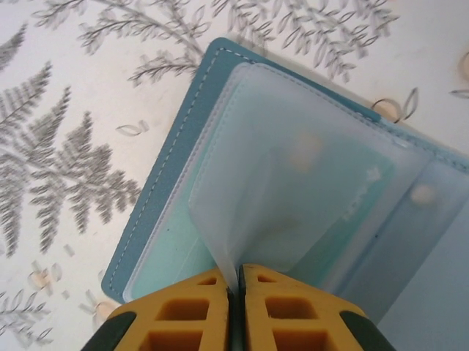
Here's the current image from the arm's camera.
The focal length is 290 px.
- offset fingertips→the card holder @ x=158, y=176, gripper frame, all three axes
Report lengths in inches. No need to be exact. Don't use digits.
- one inch left, one inch up and one inch forward
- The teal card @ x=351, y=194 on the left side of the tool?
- no
